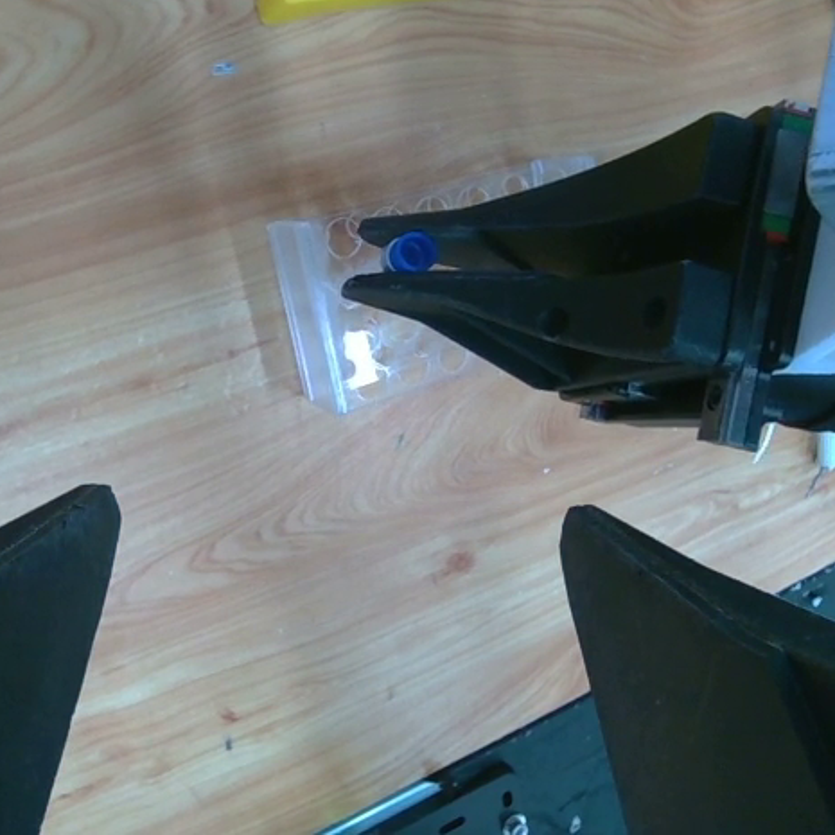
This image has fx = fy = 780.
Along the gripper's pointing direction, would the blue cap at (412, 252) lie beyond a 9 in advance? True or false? false
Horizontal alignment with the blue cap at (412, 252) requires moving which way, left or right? From the hand's current position, the blue cap at (412, 252) is to the right.
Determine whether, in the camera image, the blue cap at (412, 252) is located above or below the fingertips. The blue cap at (412, 252) appears above the fingertips in the camera image.
